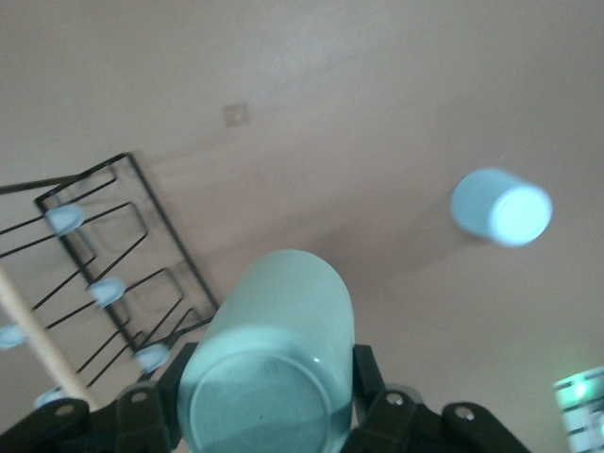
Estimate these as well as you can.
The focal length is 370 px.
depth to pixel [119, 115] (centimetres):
41.3
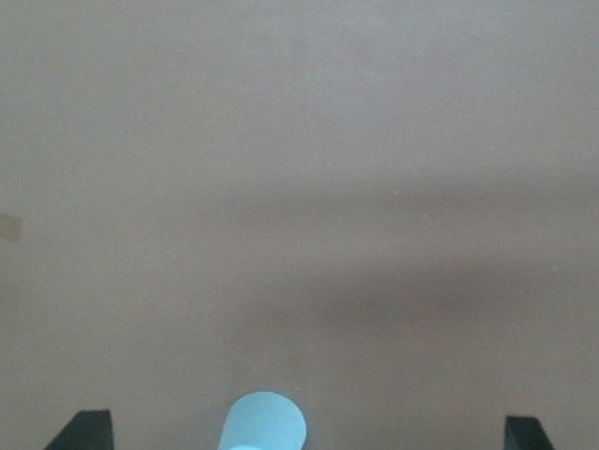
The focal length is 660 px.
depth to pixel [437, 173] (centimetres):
56.4
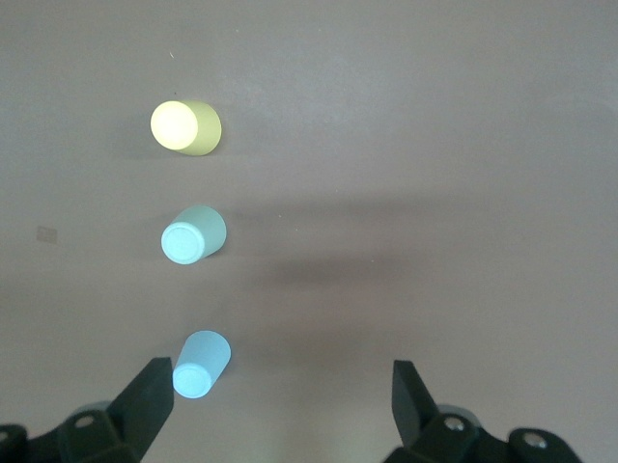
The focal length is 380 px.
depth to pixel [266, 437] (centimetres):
63.8
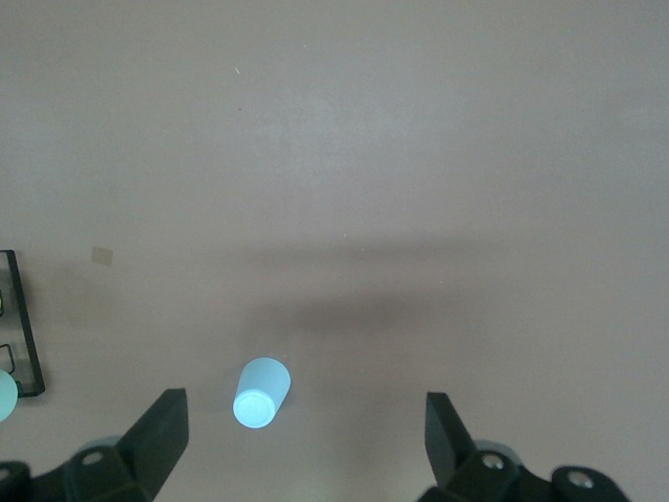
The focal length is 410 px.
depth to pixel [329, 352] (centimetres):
60.8
